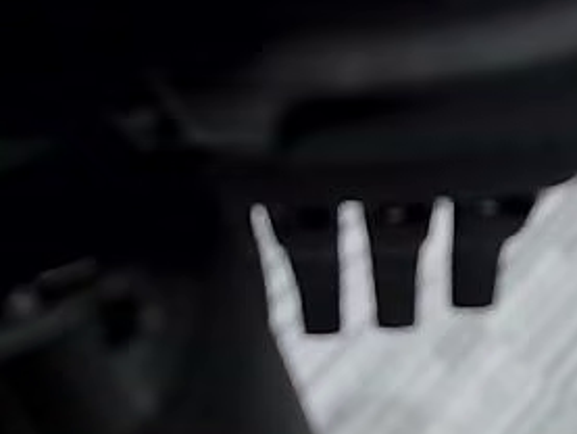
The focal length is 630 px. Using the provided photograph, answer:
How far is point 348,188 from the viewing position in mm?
72

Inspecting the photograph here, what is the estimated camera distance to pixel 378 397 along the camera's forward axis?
60.9cm

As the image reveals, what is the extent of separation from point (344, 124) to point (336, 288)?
6.8cm

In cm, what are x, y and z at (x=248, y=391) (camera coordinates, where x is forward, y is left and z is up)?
(7.7, 0.5, -2.1)

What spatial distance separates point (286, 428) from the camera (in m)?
0.08

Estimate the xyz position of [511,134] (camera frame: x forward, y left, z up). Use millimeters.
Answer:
(62, -22, 8)

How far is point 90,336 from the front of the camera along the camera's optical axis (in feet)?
0.23

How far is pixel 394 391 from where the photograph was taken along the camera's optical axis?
2.007ft

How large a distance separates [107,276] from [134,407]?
0.57 inches

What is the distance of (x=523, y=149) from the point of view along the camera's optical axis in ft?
0.21

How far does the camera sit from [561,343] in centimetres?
63.1

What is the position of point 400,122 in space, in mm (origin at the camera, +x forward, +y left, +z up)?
(61, -11, 9)

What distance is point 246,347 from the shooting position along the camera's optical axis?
76 mm

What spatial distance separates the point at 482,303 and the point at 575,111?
8.0 cm

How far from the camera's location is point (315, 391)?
61.5 cm
